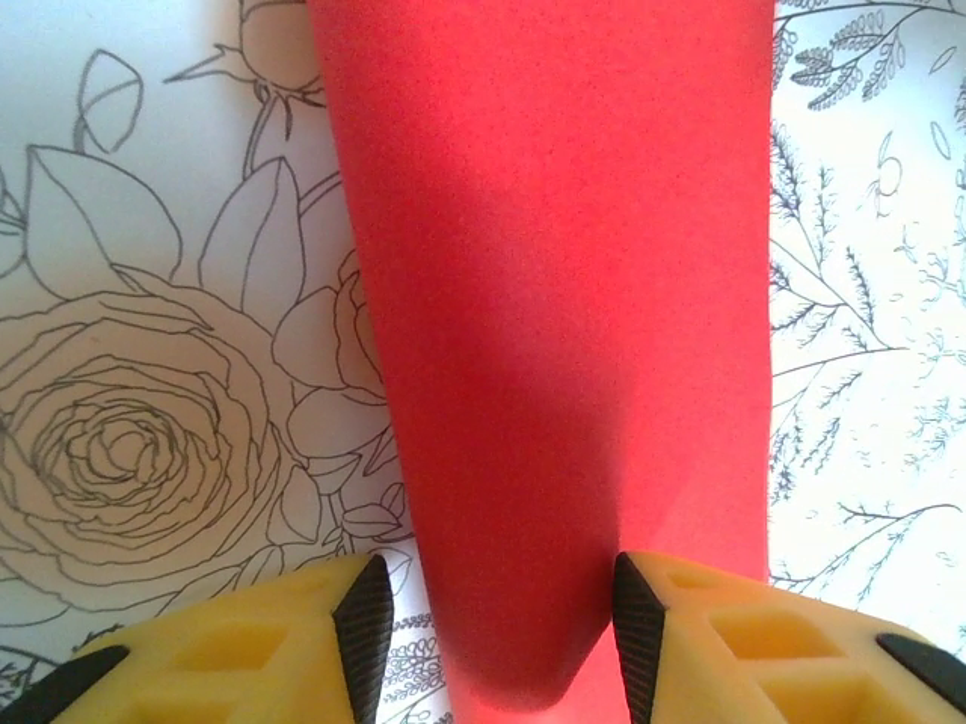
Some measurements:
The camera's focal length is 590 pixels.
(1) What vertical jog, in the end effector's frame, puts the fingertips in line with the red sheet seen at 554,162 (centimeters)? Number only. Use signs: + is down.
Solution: -6.1
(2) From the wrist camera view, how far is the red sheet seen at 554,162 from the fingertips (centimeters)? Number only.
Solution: 6.4
